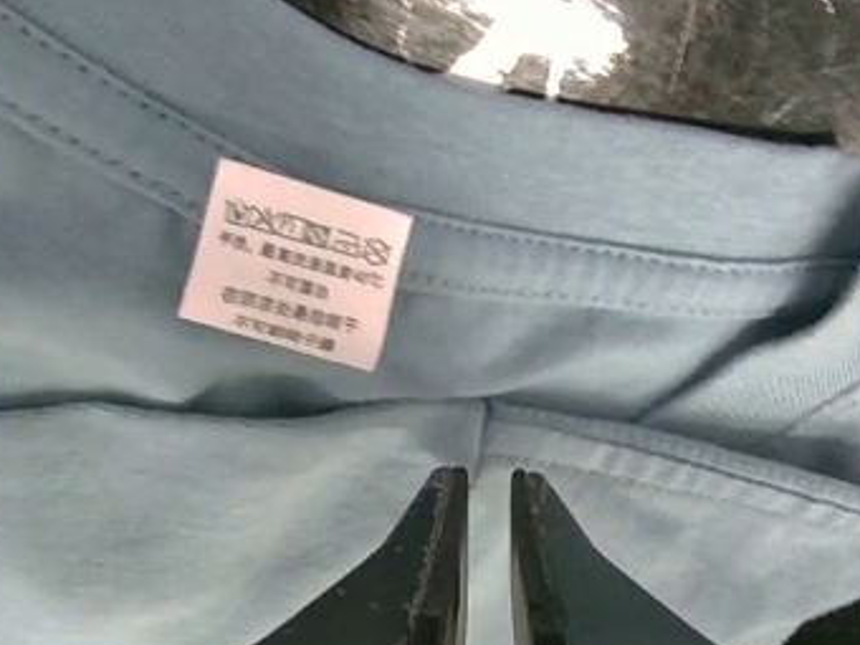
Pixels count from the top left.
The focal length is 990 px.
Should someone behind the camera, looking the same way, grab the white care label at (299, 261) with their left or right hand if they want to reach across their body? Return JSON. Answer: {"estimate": "right"}
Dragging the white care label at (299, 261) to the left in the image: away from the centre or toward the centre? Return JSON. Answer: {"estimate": "away from the centre"}
